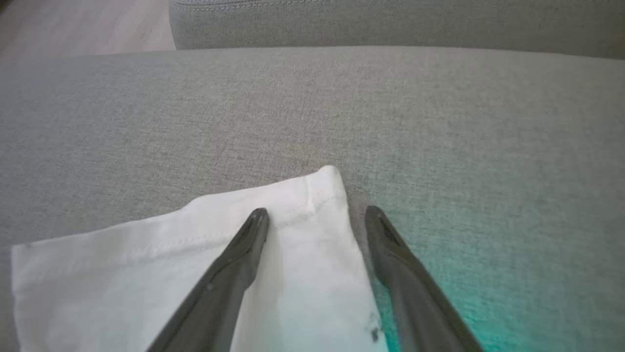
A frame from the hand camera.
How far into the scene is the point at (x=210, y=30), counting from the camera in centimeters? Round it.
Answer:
Approx. 29 centimeters.
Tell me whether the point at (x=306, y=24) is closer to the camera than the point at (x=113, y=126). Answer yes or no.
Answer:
No.
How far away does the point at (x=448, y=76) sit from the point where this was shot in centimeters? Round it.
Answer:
Approx. 13 centimeters.
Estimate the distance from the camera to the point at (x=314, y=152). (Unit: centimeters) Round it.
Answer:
Approx. 12 centimeters.
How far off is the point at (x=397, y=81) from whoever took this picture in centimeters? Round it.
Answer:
Approx. 13 centimeters.
